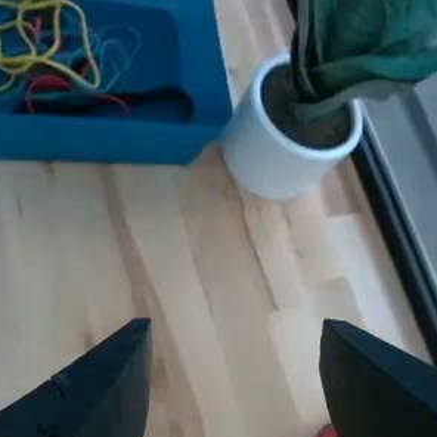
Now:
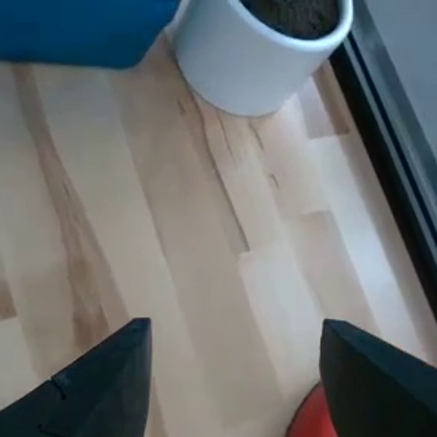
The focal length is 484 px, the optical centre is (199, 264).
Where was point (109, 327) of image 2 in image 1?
[167, 369]
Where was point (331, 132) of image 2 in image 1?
[347, 210]
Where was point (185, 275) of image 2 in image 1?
[226, 329]
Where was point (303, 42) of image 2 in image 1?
[319, 151]
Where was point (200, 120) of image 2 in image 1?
[240, 203]
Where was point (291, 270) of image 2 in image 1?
[311, 327]
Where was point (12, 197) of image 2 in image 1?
[97, 267]
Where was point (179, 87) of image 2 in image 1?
[224, 178]
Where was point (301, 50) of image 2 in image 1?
[318, 158]
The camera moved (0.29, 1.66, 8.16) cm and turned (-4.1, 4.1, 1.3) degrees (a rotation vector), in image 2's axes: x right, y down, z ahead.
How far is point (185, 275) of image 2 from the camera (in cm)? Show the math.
In image 1: (226, 329)
Lens distortion: small
Without the rotation = (226, 329) rotated by (4.1, -4.1, -1.3) degrees = (192, 294)
Shift in y = 294 - 275 = 19 px
Pixels from centre = 294 - 264 = 30 px
Depth = (focal length × move down - pixels from centre × move ahead) / shift = (484 × 1.66 - 30 × 8.16) / 19 = (803.44 - 244.8) / 19 = 558.64 / 19 = 29.4 cm
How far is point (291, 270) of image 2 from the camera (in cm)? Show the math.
In image 1: (311, 327)
Lens distortion: small
Without the rotation = (311, 327) rotated by (4.1, -4.1, -1.3) degrees = (275, 289)
Shift in y = 289 - 270 = 19 px
Pixels from centre = 289 - 264 = 25 px
Depth = (focal length × move down - pixels from centre × move ahead) / shift = (484 × 1.66 - 25 × 8.16) / 19 = (803.44 - 204) / 19 = 599.44 / 19 = 31.5 cm
